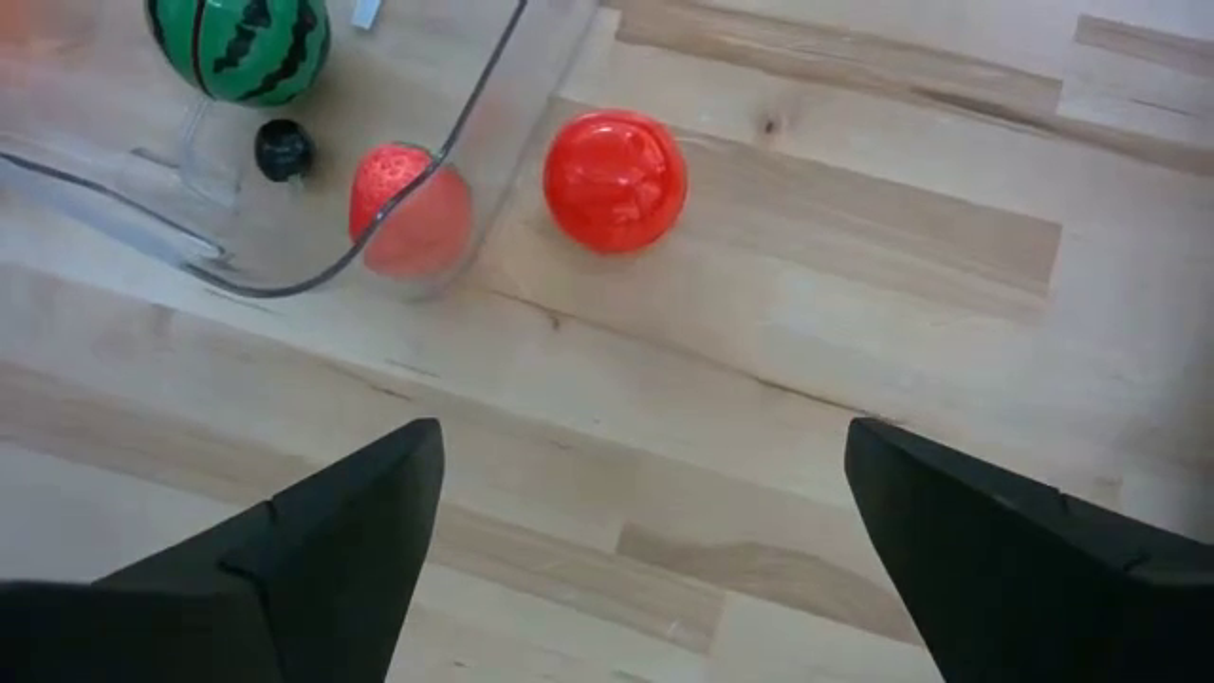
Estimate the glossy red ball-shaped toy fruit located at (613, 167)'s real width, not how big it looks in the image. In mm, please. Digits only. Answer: 52
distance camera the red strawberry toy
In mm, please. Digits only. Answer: 229
